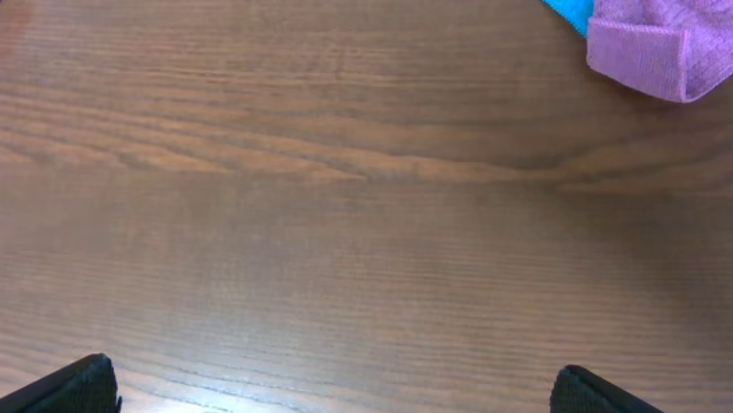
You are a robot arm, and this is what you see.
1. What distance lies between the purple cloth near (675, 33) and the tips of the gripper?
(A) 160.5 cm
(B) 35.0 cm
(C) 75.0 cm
B
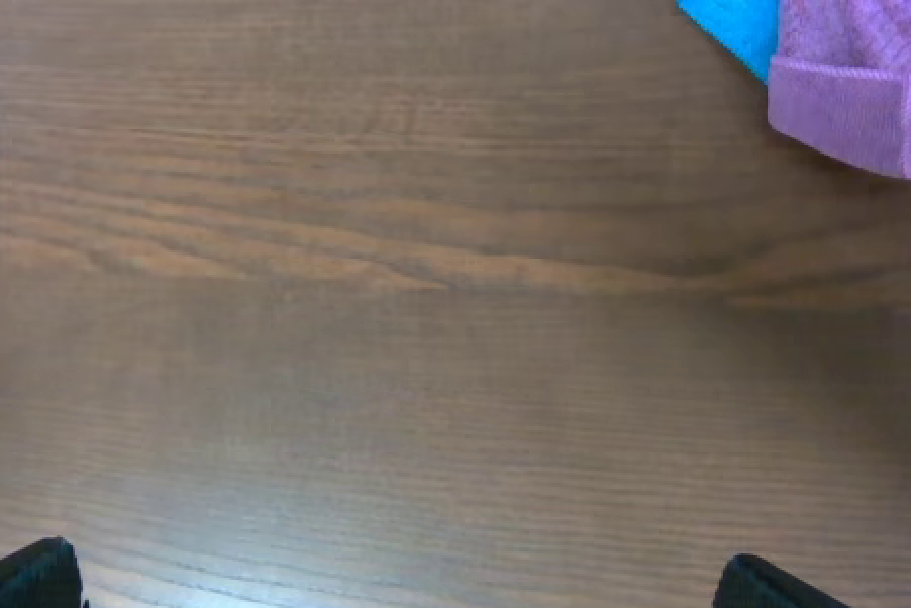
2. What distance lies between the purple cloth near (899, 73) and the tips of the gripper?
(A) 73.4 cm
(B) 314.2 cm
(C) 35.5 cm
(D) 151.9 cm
C
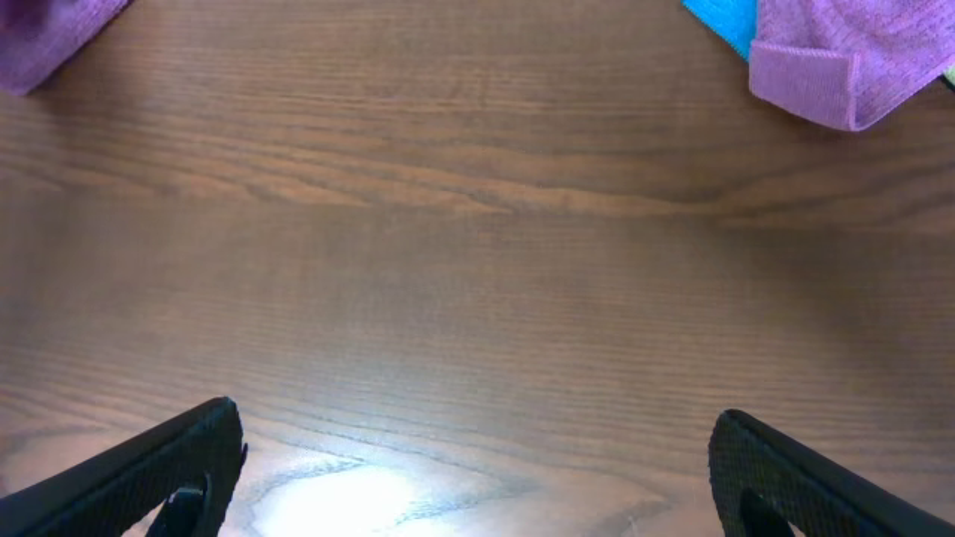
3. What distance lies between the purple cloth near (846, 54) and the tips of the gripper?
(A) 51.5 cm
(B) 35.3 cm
B
